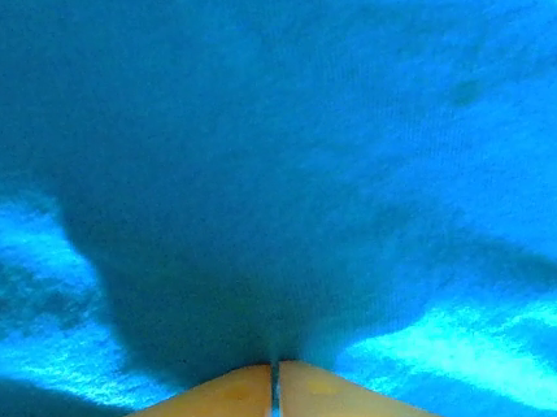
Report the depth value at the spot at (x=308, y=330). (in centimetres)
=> It's roughly 9.4 centimeters from the lens.
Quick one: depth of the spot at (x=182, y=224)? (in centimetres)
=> It's 8.3 centimeters away.
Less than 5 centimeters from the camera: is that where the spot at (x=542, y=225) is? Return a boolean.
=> false
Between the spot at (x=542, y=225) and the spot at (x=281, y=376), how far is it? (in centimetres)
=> Roughly 5.7 centimeters in a straight line.
